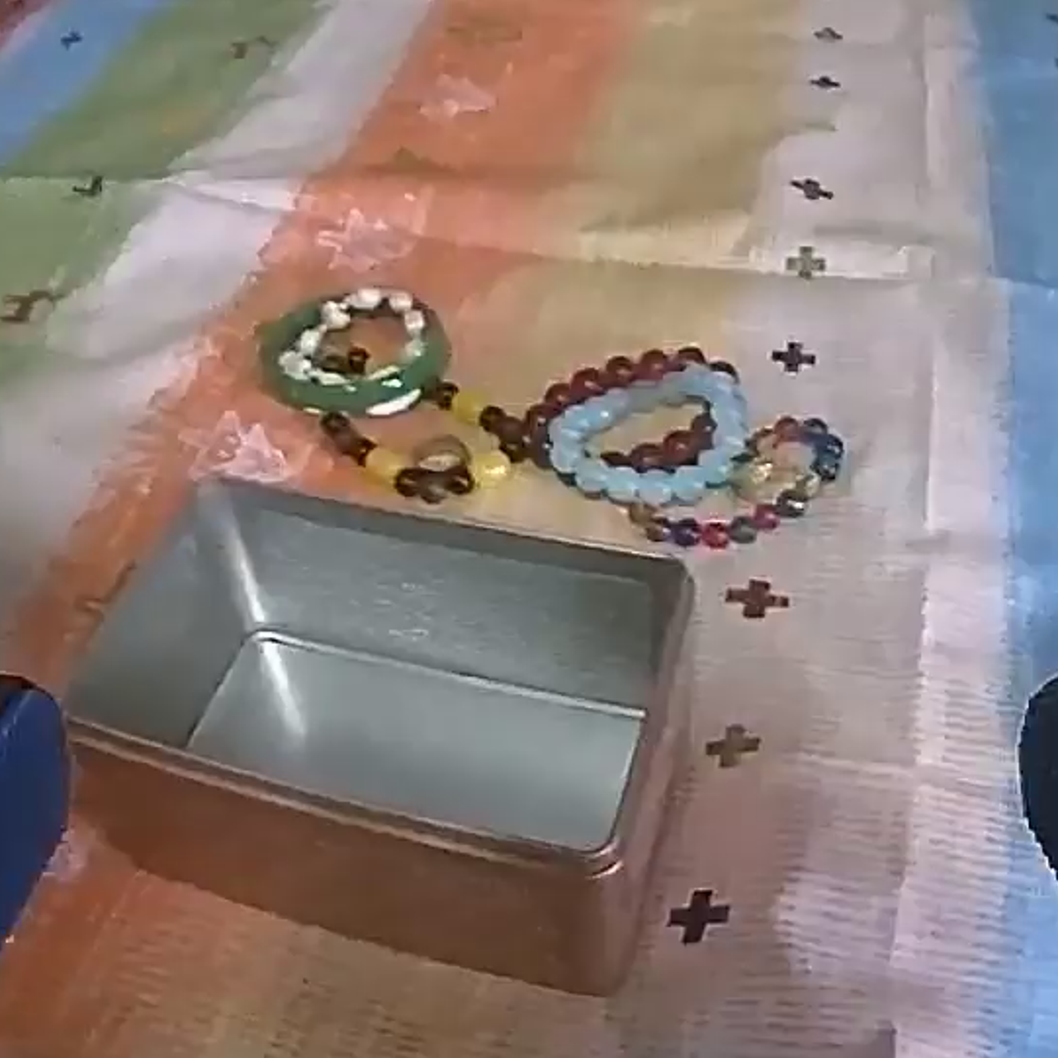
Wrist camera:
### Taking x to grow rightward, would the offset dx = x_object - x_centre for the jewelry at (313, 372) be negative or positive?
negative

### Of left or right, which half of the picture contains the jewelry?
left

